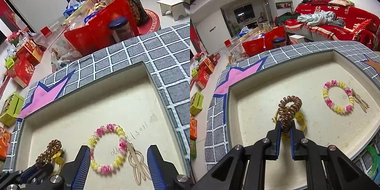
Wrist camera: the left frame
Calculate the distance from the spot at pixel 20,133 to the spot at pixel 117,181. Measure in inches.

About 9.5 in, straight-line.

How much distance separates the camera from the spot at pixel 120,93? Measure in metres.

0.261 m, roughly.

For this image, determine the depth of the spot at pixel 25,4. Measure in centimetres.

375.3 cm, roughly.

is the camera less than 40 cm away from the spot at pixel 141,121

Yes

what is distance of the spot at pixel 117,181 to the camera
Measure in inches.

Maybe 6.7 in.

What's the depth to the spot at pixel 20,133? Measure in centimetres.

30.9 cm or so.

